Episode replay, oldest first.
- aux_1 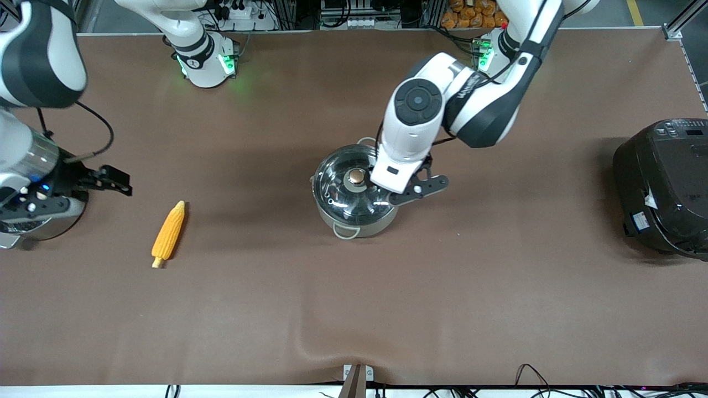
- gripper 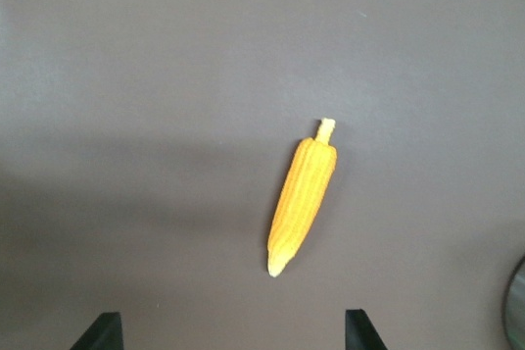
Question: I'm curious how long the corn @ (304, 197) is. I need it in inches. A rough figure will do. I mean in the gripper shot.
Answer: About 8 inches

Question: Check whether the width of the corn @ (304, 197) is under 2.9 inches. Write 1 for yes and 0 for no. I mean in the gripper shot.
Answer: 1

